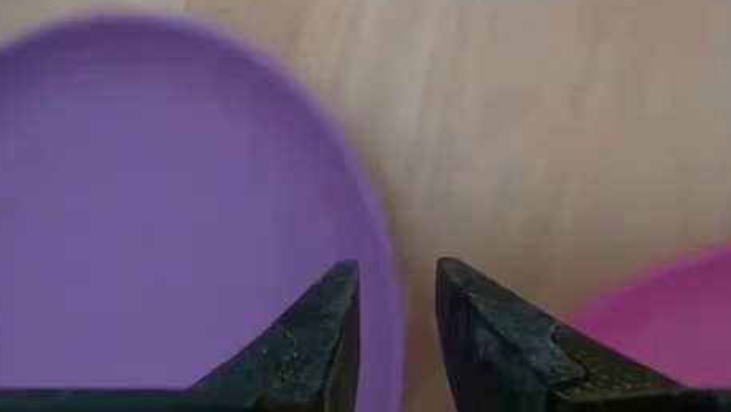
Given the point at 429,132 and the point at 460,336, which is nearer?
the point at 460,336

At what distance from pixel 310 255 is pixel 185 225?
0.043 m

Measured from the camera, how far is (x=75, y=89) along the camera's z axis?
0.168 meters

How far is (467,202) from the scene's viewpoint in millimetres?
161

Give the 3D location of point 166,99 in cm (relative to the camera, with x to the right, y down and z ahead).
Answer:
(-6.4, -3.4, 16.3)

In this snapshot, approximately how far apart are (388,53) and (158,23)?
0.074 meters

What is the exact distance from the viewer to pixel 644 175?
0.154m

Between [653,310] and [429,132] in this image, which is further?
[429,132]

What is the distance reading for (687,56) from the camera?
15.5cm

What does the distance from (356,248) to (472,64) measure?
2.74 inches

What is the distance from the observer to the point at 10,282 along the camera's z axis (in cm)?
17.2

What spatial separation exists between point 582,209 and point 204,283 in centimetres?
11.8

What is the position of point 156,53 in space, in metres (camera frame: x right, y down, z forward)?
(-0.067, -0.049, 0.162)

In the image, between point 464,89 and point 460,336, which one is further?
point 464,89

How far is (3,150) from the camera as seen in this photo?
6.80 inches

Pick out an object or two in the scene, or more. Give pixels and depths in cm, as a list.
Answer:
- magenta plate [696,320]: 14.1 cm

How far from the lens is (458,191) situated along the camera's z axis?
0.531 ft

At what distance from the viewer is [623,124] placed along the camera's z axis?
6.13 inches
